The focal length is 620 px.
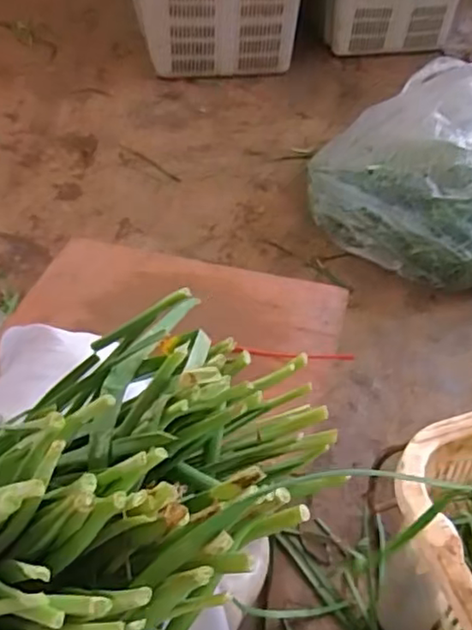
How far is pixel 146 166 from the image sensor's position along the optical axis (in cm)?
142.9

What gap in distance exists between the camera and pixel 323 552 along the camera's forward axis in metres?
0.831

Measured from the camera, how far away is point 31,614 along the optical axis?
18.0cm

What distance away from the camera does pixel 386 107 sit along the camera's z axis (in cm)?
127.8

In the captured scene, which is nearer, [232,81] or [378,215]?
[378,215]

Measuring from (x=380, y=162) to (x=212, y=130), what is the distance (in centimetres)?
49.8

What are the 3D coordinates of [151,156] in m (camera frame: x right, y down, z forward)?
(-0.183, -0.352, 1.451)

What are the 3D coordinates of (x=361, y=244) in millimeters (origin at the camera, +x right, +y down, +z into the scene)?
(252, -134, 1212)

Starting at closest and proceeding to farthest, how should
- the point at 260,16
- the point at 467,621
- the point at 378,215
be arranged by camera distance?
the point at 467,621
the point at 378,215
the point at 260,16

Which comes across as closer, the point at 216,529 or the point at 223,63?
the point at 216,529

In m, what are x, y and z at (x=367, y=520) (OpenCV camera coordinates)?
(0.191, 0.295, 0.854)

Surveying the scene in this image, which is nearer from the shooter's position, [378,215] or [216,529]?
[216,529]

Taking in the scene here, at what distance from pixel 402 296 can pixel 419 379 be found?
20.8 centimetres

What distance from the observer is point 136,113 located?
1566 mm

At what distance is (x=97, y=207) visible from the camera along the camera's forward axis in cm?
134.2

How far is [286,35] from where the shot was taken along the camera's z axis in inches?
64.25

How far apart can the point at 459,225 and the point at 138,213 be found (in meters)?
0.643

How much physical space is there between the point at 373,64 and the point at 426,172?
75.2cm

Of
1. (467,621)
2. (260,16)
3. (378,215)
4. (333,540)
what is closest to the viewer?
(467,621)

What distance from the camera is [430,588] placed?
547mm

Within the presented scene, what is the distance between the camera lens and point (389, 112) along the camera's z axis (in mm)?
1269

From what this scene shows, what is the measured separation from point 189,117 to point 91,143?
0.841 feet

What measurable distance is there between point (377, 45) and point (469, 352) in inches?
42.17
